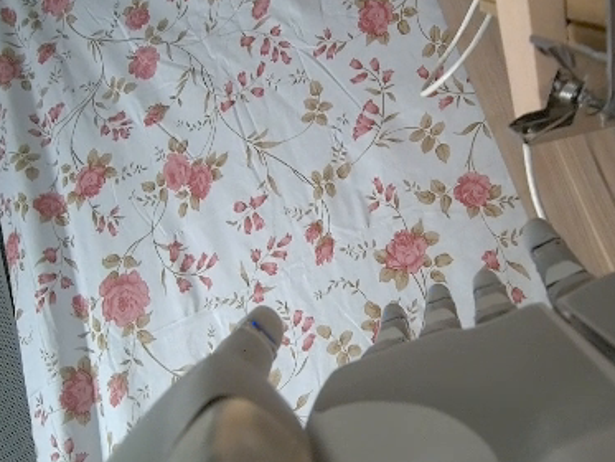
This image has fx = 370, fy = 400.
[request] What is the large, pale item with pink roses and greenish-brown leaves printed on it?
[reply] a floral cloth or sheet
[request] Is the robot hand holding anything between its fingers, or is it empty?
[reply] The robot hand looks empty, with nothing between its fingers.
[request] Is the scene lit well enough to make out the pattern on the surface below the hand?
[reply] Yes, the light is bright enough to see the pattern clearly.
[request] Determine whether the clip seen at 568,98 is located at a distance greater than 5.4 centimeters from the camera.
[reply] yes
